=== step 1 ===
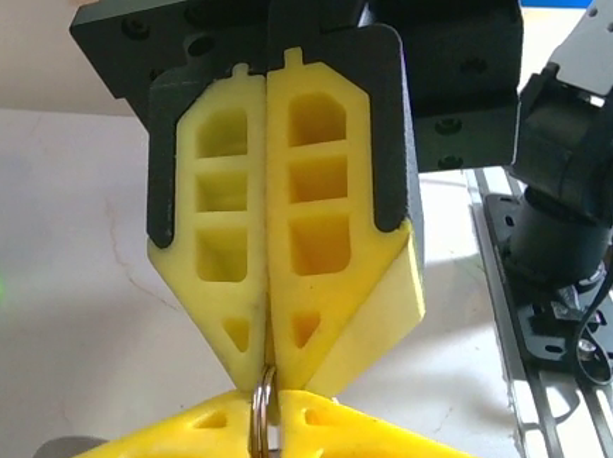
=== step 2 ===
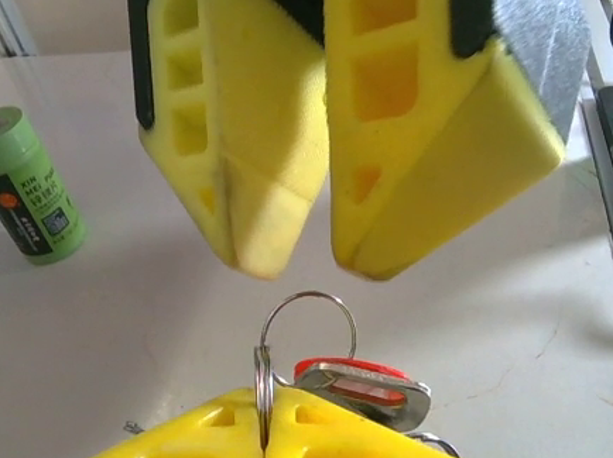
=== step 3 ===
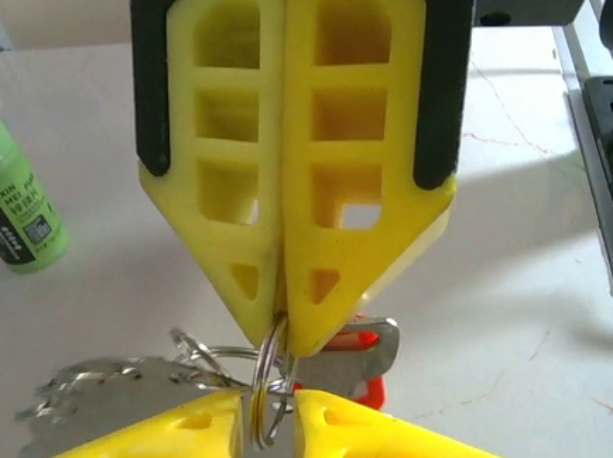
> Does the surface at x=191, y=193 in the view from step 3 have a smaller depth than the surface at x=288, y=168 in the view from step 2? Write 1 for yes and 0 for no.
1
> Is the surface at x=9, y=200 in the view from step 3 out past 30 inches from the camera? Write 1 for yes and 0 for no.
0
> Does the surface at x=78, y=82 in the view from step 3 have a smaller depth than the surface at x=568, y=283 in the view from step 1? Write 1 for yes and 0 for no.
0
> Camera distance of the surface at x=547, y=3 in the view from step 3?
Approximately 4.7 inches.
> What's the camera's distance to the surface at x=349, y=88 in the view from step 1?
Approximately 4.0 inches.
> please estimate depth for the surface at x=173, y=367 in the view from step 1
Approximately 13.8 inches.
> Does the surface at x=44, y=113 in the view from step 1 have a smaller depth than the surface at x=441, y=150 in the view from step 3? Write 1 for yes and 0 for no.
0
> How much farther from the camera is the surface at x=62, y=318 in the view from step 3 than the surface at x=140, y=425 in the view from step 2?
2.3 inches.
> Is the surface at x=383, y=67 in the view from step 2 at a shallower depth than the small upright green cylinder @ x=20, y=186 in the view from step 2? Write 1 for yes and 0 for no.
1
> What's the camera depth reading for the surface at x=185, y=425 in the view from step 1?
Approximately 3.0 inches.
